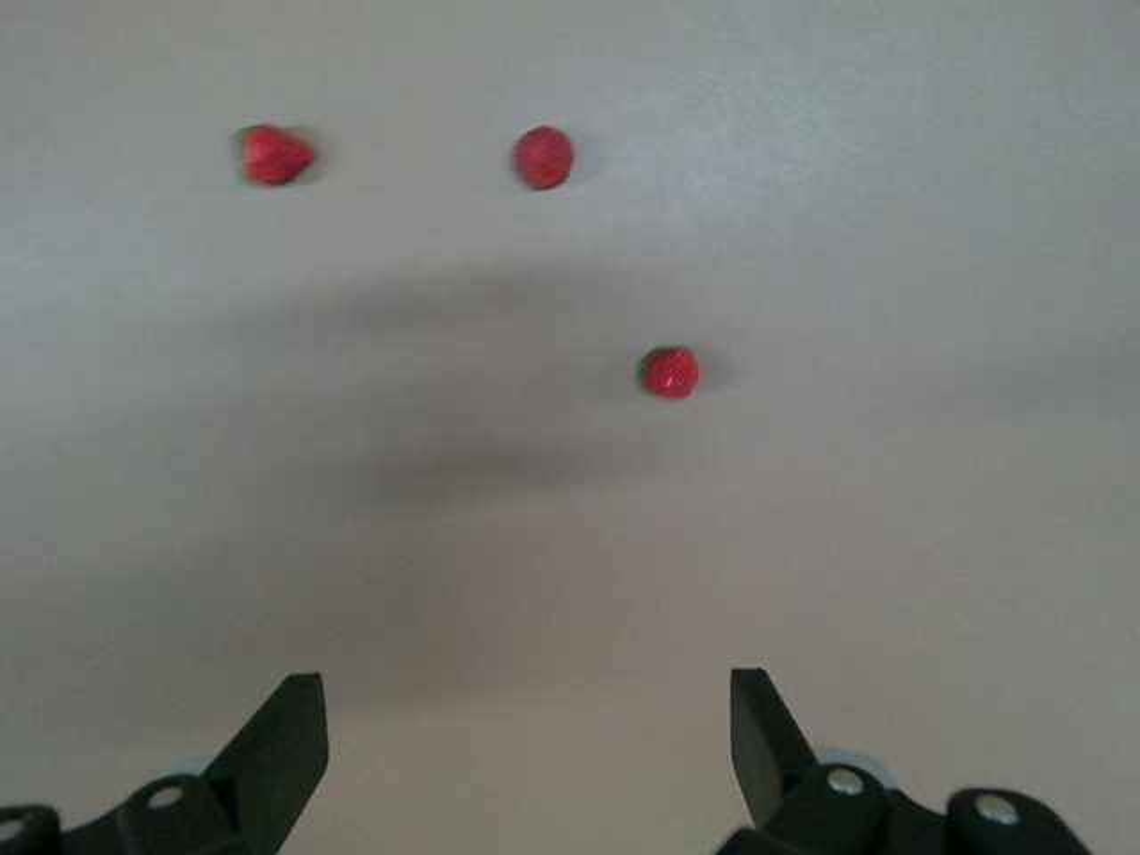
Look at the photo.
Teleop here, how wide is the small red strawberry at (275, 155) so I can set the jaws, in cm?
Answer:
3.7 cm.
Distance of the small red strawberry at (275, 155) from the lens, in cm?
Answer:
37.0 cm.
